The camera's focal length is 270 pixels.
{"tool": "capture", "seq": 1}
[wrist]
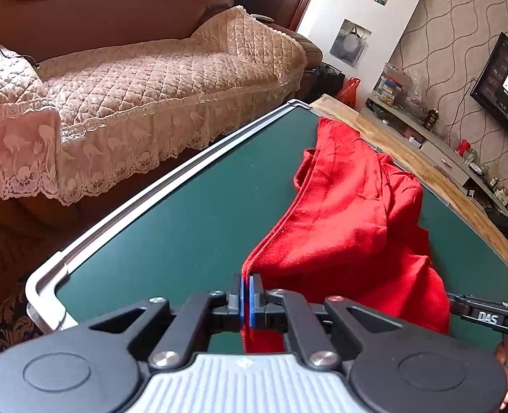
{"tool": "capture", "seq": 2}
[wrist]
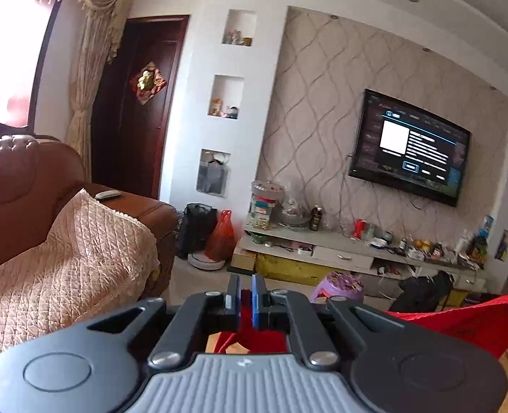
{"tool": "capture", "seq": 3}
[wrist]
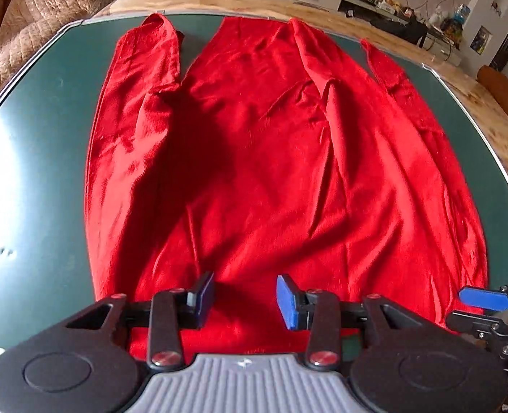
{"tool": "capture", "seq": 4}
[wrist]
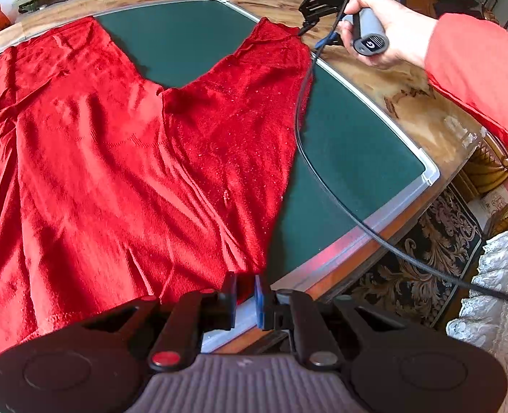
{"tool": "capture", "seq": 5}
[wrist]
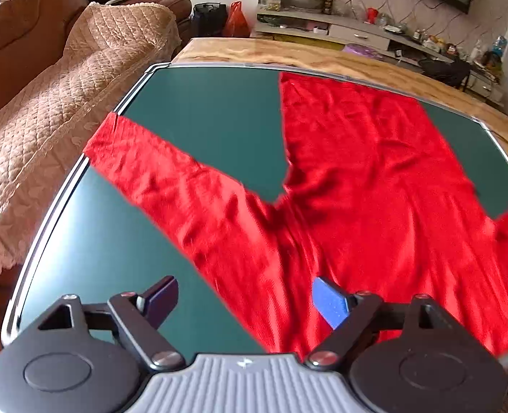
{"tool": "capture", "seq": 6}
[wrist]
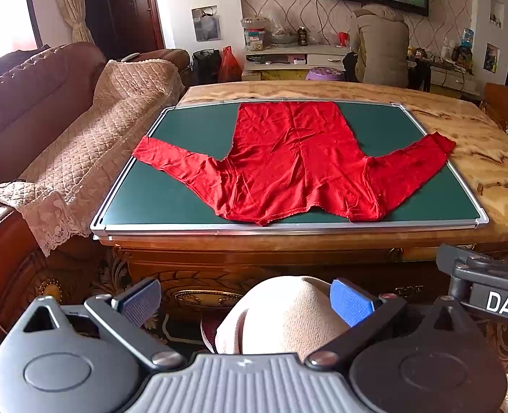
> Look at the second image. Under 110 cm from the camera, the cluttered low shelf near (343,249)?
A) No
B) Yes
A
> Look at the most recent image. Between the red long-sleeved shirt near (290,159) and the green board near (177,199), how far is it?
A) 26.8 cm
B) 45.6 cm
A
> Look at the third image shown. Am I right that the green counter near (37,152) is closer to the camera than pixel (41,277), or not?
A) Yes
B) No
B
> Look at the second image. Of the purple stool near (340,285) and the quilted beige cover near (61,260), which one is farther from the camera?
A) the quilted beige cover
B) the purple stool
B
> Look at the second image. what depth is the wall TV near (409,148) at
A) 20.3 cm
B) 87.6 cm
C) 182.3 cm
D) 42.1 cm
C
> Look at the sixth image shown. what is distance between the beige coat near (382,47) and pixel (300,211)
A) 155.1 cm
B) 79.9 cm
A
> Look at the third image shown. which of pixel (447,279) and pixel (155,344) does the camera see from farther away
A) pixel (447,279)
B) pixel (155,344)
A
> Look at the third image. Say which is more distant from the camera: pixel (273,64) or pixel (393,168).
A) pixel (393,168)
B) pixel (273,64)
B
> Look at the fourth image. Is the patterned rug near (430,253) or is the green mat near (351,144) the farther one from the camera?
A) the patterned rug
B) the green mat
A
